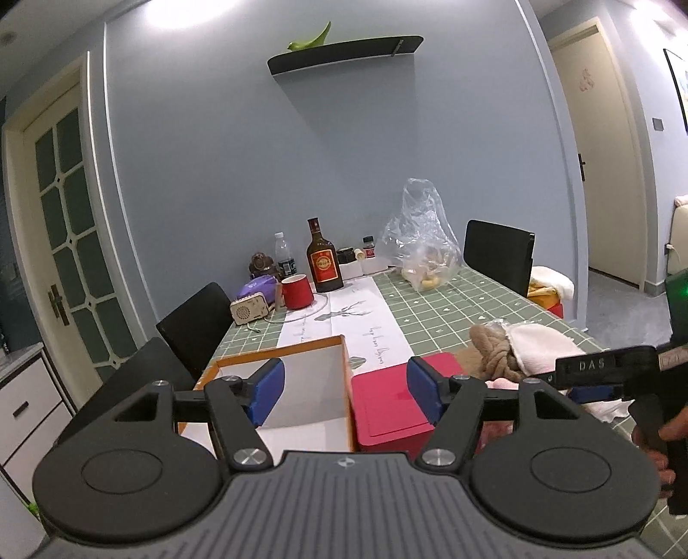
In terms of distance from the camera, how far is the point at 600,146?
1.845m

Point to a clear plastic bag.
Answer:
[424, 245]

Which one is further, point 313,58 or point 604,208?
point 604,208

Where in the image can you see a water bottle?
(284, 258)

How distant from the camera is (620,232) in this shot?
1.898 meters

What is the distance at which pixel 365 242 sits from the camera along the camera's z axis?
3.923 ft

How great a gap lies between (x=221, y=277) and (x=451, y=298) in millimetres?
880

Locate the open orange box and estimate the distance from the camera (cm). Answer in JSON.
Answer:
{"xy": [310, 387], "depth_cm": 48.3}

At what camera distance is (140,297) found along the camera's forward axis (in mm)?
1204

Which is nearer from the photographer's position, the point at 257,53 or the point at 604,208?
the point at 257,53

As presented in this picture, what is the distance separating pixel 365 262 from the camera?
116.1cm

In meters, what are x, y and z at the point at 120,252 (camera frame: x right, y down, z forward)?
(-0.975, -0.147, 1.142)

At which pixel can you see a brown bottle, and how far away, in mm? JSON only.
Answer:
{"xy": [324, 262], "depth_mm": 1059}

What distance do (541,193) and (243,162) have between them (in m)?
1.298

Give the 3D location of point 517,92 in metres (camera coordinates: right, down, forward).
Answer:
(0.776, -0.880, 1.113)

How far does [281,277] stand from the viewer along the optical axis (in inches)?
46.55

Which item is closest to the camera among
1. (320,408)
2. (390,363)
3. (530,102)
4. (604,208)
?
(320,408)

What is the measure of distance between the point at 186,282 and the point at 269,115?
0.743 meters

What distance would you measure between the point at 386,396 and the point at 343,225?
0.978 meters

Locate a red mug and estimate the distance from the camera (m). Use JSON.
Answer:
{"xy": [297, 291], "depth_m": 0.961}

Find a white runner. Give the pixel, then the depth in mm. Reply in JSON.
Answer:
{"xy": [344, 318], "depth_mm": 828}

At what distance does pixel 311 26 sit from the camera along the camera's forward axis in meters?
0.980

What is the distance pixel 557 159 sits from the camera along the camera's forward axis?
47.70 inches
